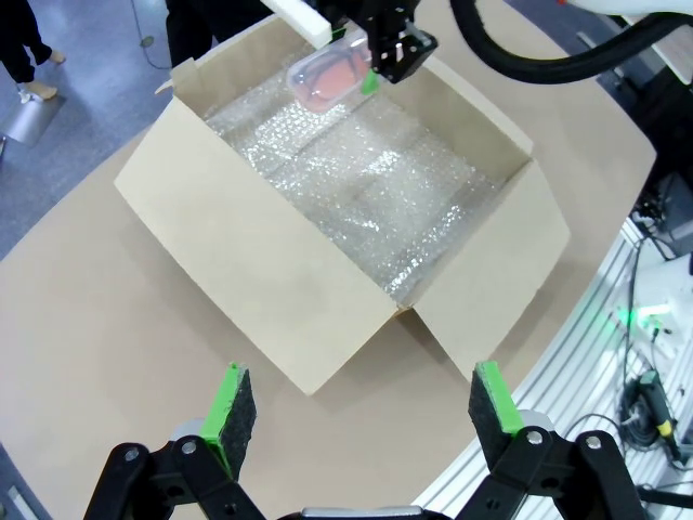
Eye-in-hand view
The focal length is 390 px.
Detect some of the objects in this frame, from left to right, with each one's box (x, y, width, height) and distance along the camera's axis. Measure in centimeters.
1. open cardboard box: [116, 17, 454, 377], 37.3 cm
2. clear bubble wrap: [206, 72, 294, 234], 48.8 cm

